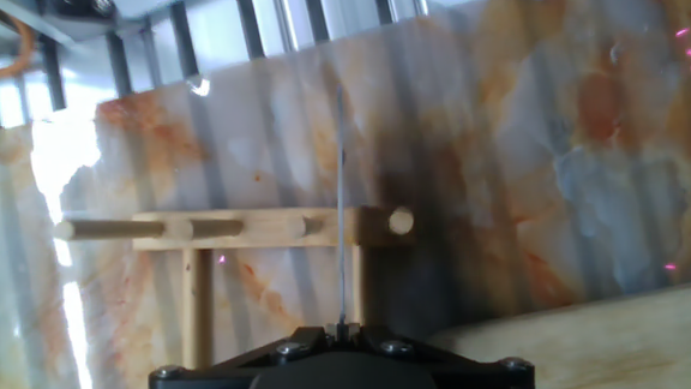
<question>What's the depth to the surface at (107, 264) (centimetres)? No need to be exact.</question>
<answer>It's about 32 cm away.</answer>
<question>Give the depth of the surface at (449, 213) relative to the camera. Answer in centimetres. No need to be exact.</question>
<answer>Depth: 31 cm.</answer>
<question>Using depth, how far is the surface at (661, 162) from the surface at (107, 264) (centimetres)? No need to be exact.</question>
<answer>My estimate is 32 cm.</answer>
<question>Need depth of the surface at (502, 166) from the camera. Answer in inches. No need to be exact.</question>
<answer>Its depth is about 12 in.</answer>
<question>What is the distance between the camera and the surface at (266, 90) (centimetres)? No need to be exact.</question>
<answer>It's about 32 cm away.</answer>
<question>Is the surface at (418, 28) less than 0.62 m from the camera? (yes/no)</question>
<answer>Yes</answer>
